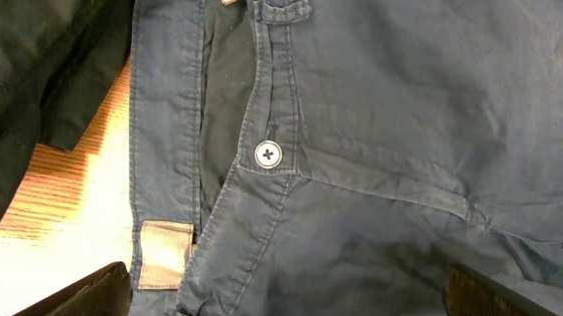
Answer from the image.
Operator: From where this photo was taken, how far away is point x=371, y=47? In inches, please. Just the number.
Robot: 8.1
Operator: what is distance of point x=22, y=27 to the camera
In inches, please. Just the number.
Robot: 5.5
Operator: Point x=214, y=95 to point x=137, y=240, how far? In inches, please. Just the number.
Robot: 3.9
